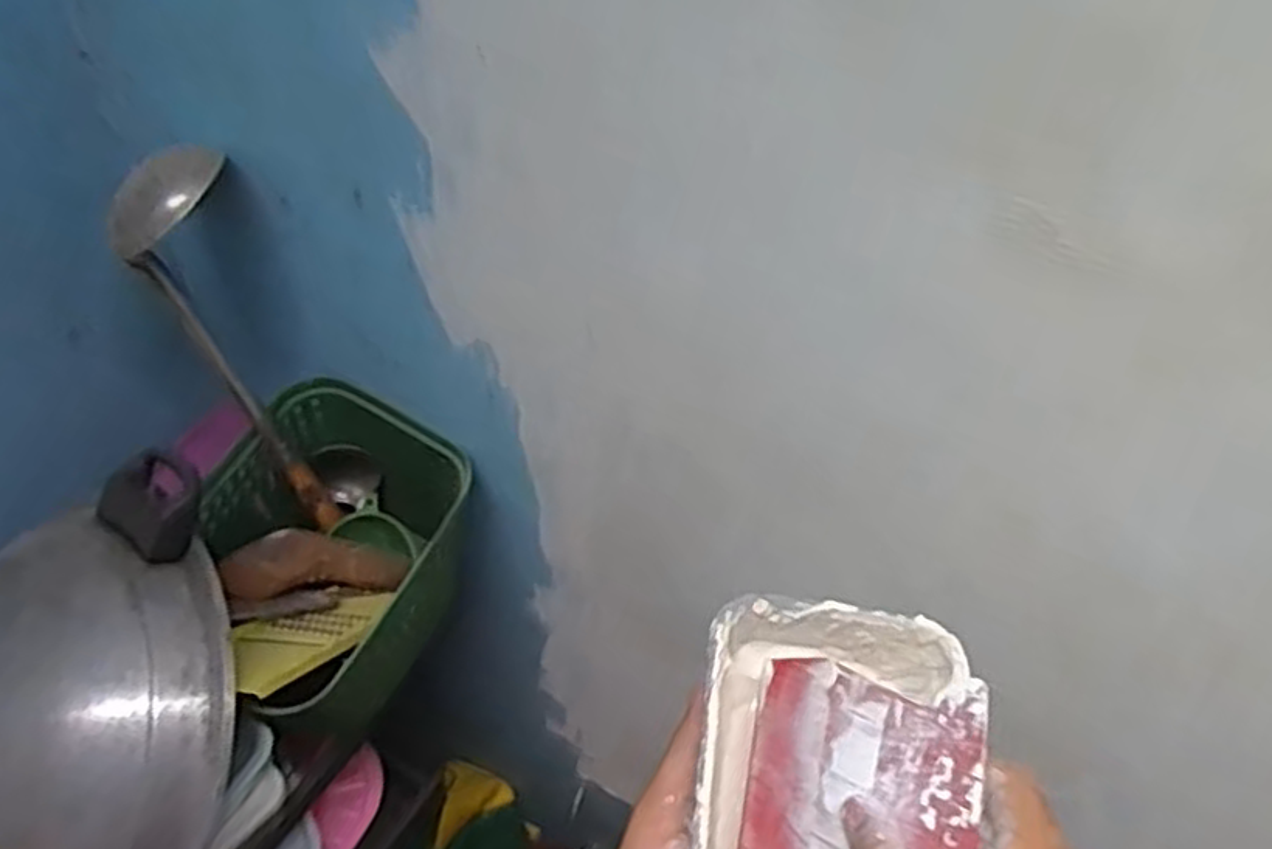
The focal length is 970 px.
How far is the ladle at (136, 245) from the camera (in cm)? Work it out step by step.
Opposite edges: (196, 146), (321, 531)
True size ≈ 28.6 cm
Apparent size = sqrt((321 - 196)^2 + (531 - 146)^2) = 405 px
Distance = focal length * true size / apparent size = 970 * 28.6 / 405 = 68.5 cm
